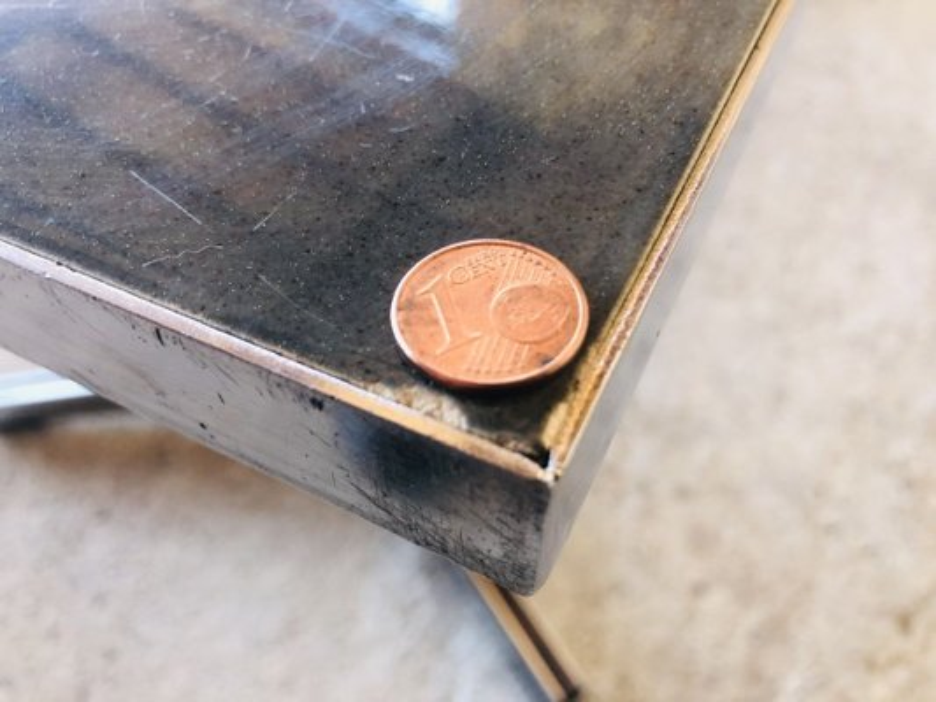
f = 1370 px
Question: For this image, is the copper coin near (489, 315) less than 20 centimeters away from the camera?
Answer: yes

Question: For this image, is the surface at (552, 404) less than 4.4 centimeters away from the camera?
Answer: no

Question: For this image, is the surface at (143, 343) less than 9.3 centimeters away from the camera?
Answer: no

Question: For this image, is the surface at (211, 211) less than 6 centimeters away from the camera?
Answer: no

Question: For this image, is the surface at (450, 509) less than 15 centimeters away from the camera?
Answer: yes

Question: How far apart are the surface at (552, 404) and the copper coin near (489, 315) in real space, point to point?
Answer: 0.4 inches

